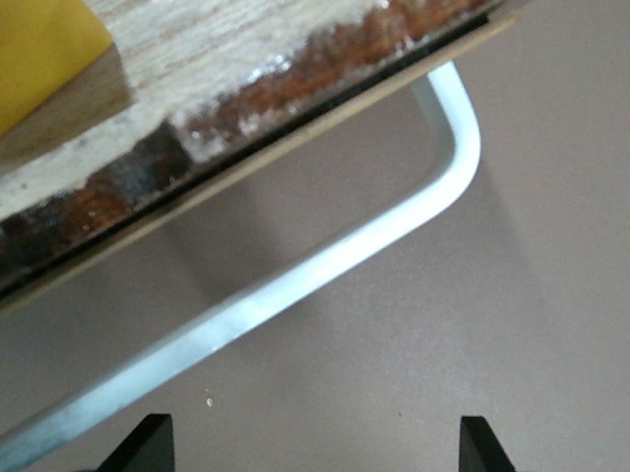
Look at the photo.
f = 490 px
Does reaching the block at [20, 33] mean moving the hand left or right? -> left
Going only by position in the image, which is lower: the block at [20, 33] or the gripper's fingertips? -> the gripper's fingertips
